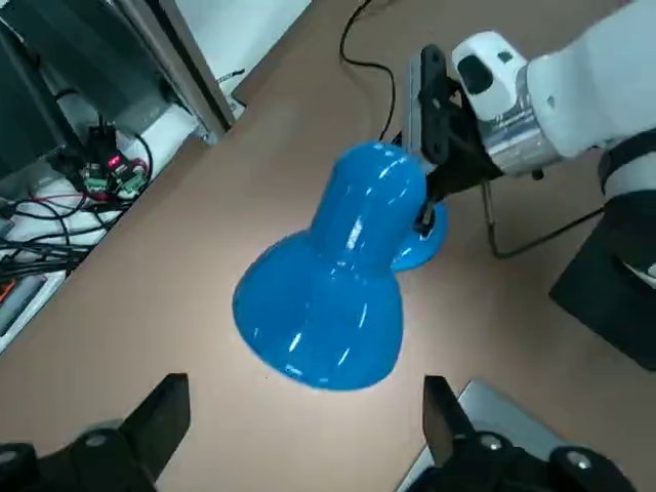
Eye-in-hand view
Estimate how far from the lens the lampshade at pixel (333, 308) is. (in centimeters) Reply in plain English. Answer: 22.7 cm, roughly.
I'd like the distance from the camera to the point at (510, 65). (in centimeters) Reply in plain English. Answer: Close to 30.4 cm.
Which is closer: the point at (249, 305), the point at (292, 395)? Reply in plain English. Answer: That's the point at (249, 305).
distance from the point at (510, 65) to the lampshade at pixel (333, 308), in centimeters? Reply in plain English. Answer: My estimate is 23.6 cm.
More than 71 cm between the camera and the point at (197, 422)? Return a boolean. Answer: False
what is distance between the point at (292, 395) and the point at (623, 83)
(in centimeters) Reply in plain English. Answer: Around 45.4 cm, point to point.
